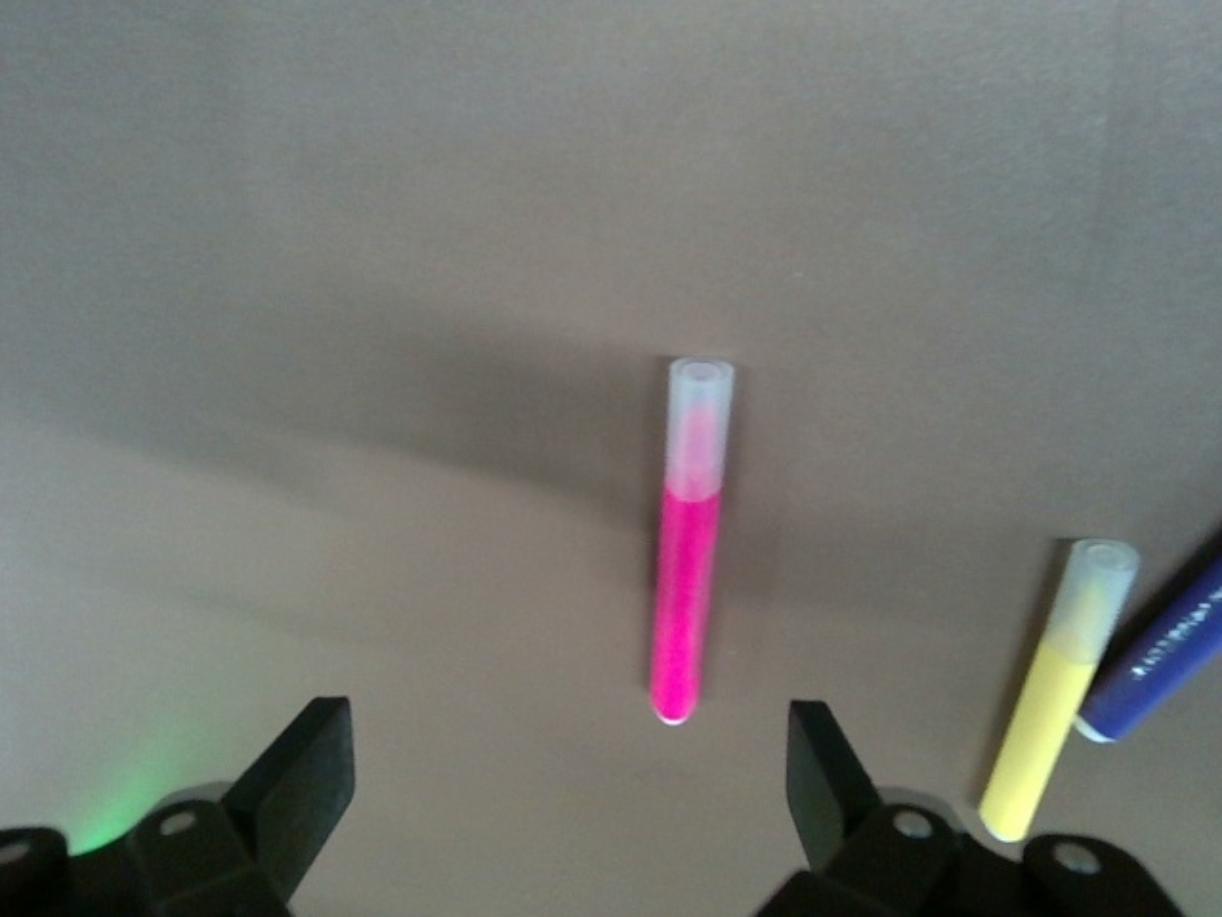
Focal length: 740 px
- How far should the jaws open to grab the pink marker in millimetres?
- 16 millimeters
